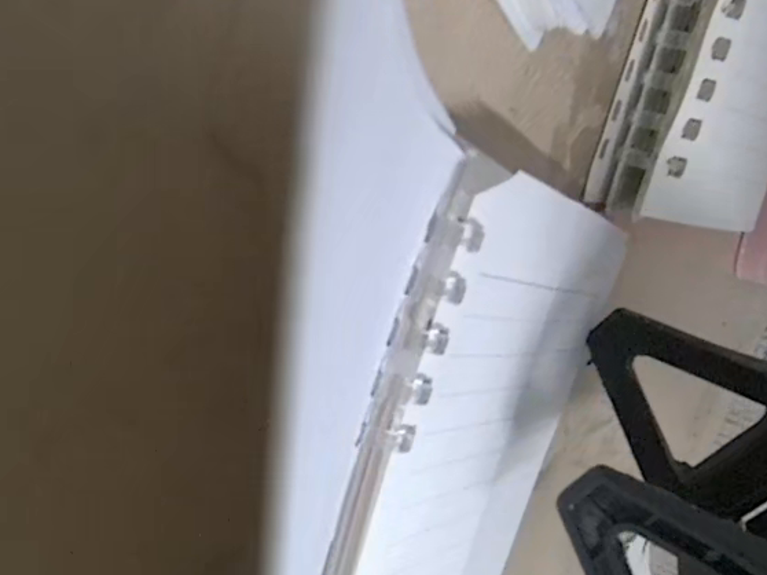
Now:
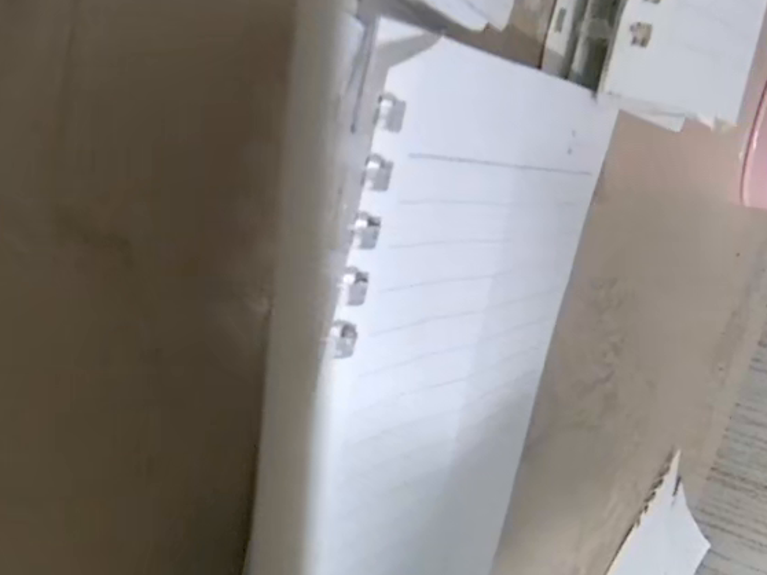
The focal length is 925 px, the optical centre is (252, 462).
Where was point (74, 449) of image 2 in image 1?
[183, 378]
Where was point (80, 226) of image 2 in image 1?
[226, 146]
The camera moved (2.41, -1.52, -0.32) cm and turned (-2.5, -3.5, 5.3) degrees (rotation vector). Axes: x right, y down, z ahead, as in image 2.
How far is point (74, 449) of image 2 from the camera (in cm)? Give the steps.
Match in image 1: (183, 378)
Lens distortion: small
With the camera's turn undone = (183, 378) rotated by (2.5, 3.5, -5.3) degrees = (230, 342)
Shift in x = 230 - 74 = 156 px
Pixels from centre = 230 - 252 = -22 px
Depth = (focal length * move right - pixels from centre * move ahead) / shift = (925 * 2.41 - (-22) * (-0.32)) / 156 = (2229.25 - 7.04) / 156 = 2222.21 / 156 = 14.2 cm
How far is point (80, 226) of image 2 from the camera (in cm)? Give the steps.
Match in image 1: (226, 146)
Lens distortion: small, but non-square pixels can throw off triangulation
Estimated depth: about 12.9 cm
